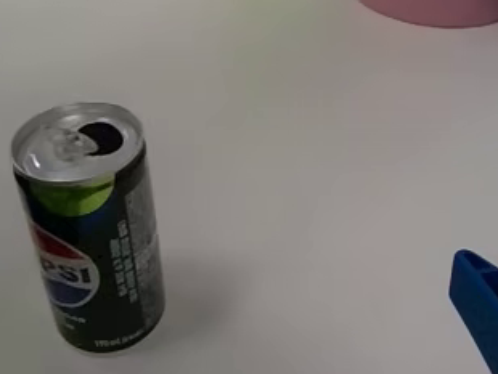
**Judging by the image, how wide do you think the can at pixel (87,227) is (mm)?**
49 mm

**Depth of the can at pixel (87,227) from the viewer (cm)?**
23.9 cm

